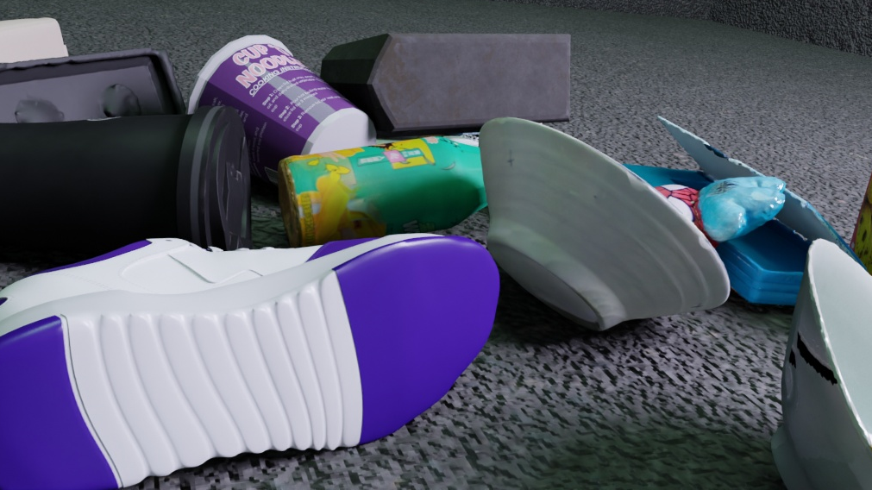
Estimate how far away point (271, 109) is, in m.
0.607
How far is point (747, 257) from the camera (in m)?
0.608
